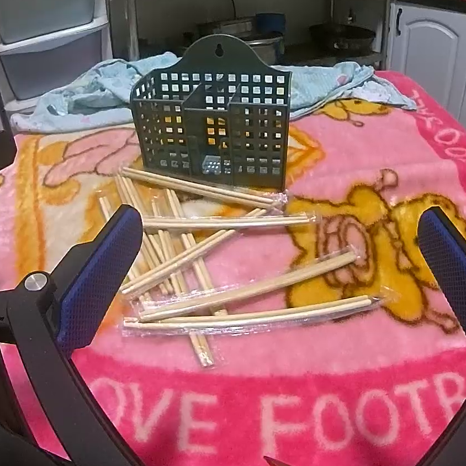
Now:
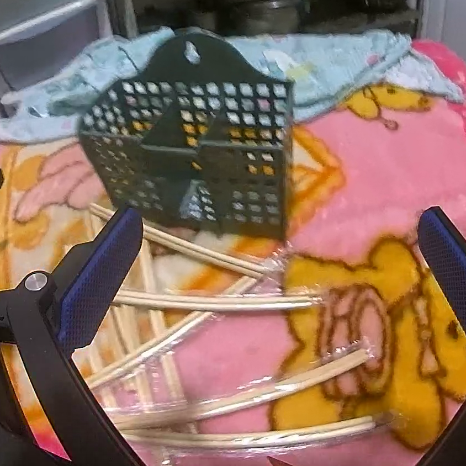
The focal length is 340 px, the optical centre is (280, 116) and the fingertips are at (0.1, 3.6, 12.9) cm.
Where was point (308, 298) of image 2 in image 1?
[307, 217]
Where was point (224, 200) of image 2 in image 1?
[240, 156]
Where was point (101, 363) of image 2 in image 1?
[138, 273]
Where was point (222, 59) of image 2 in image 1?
[241, 55]
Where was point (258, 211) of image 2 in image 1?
[265, 163]
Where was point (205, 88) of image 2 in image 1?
[226, 77]
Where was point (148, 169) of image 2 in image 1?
[184, 129]
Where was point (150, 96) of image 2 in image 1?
[181, 83]
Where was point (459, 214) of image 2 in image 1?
[412, 172]
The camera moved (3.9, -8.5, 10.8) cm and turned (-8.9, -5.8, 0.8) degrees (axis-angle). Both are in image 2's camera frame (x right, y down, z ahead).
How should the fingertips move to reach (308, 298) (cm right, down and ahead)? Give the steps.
Match in image 1: (307, 217)
Lens distortion: too large to triangulate
Estimated depth ≈ 22.7 cm
Right of the camera ≈ 2.1 cm
Down from the camera ≈ 13.6 cm
From the fingertips = (right, down, depth) - fingertips = (2.1, 13.6, 22.7) - (0.1, 3.6, 12.9) = (2.0, 10.0, 9.8) cm
Would the fingertips close on that exact spot? no
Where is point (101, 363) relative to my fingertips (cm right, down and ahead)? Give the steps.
Match in image 1: (138, 273)
Lens distortion: too large to triangulate
Estimated depth ≈ 17.6 cm
Right of the camera ≈ -13.4 cm
Down from the camera ≈ 18.4 cm
From the fingertips = (right, down, depth) - fingertips = (-13.4, 18.4, 17.6) - (0.1, 3.6, 12.9) = (-13.5, 14.8, 4.7) cm
Would the fingertips close on that exact spot? no
